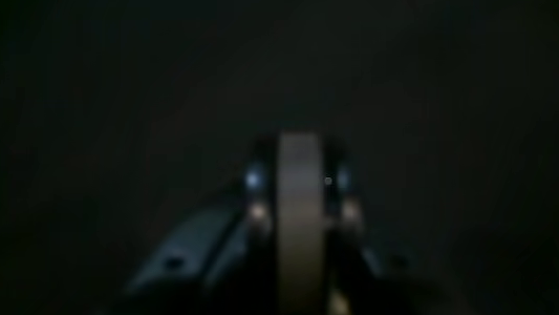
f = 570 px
How far does the camera sit from point (69, 179)? Roughly is fine. Don't use digits.
Twenty-one centimetres.
What's the depth to point (72, 164)? Roughly is fine. Don't use digits.
Twenty-one centimetres.
Depth to point (140, 233), please. Roughly is fine. Don't use digits.
Twenty centimetres.
Which of the two, point (437, 311) or point (43, 127), is further from the camera?
Point (43, 127).
How far apart, point to point, are point (43, 127) and point (72, 164)? Roughly is fine. Don't use digits.
Two centimetres.
Range to point (416, 171)? Roughly is fine. Don't use digits.
Eighteen centimetres.
How much is the distance from point (416, 171) to point (437, 311)? Roughly is fine. Don't use digits.
Eleven centimetres.
